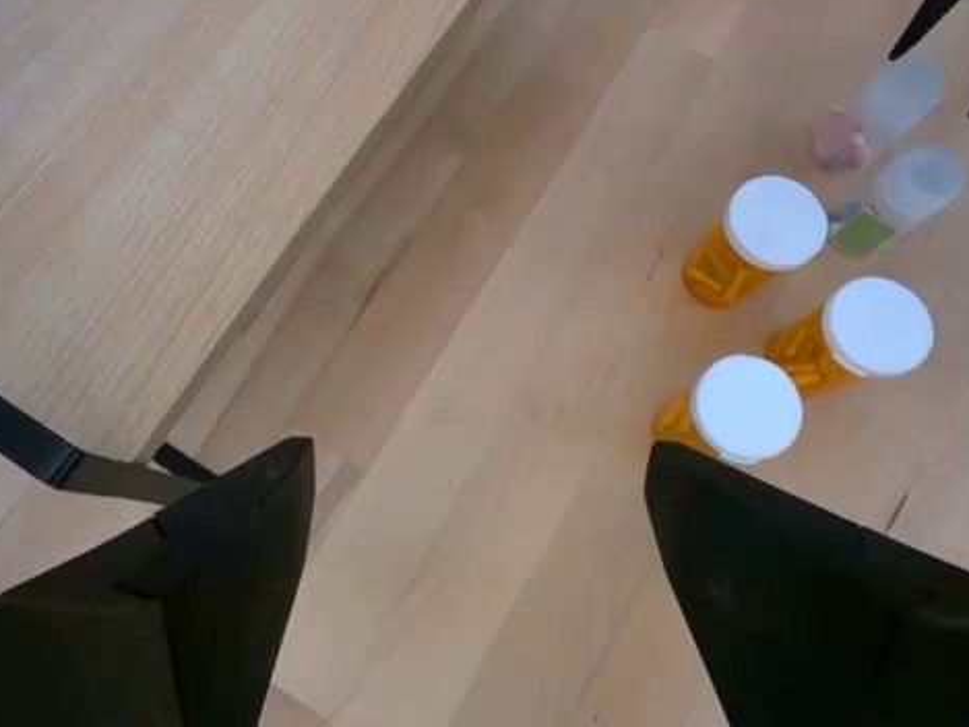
If a person looks straight into the lens, is the white cap @ (742, 395) on their right side relative to the tiny bottle @ (922, 178)? Answer: yes
To blur out the tiny bottle @ (922, 178) for privacy, which half of the image can stay sharp, left or right? Answer: left
